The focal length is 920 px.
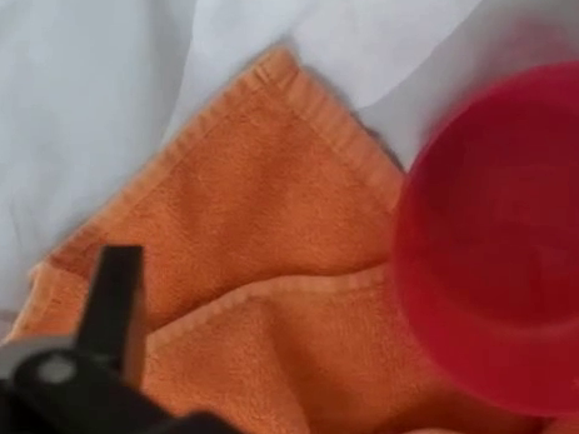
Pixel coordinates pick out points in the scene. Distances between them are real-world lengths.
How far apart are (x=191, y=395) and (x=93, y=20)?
0.459ft

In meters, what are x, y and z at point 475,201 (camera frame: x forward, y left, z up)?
(0.343, -0.068, 0.006)

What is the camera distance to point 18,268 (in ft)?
1.106

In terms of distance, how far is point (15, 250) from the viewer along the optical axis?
335 millimetres

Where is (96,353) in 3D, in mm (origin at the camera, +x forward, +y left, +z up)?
(121, 26, -18)

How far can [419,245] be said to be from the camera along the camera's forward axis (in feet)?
1.111

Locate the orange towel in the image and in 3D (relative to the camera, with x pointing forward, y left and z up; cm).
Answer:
[292,327], at (34.9, 0.0, -4.1)

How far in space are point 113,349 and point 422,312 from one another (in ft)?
0.719

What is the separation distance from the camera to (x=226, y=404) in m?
0.337

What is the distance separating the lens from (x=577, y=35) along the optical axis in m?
0.328

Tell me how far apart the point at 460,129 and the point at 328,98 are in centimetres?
4.8

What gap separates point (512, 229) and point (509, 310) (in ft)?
0.102

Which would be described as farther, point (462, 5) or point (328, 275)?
point (328, 275)

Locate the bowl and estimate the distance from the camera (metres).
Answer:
[575, 228], 0.350 metres

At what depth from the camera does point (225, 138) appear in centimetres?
32.8

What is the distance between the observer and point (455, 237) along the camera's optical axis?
1.136 ft

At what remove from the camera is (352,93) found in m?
0.333

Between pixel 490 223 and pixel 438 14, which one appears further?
pixel 490 223
